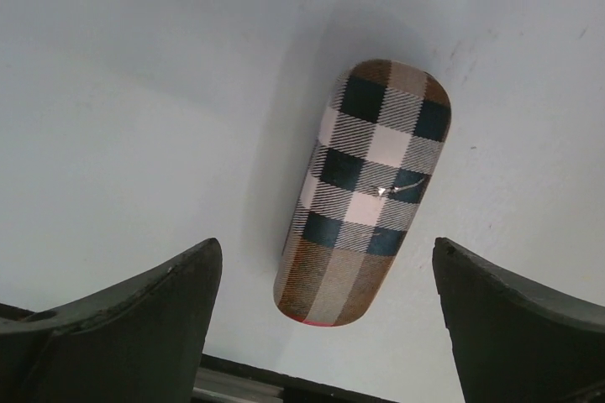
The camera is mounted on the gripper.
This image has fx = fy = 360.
Question: I'm curious how wide the plaid case is.
Answer: 2.3 inches

Question: I'd like the distance from the camera to the plaid case.
Answer: 6.4 inches

Question: longest dimension the plaid case
Answer: 6.0 inches

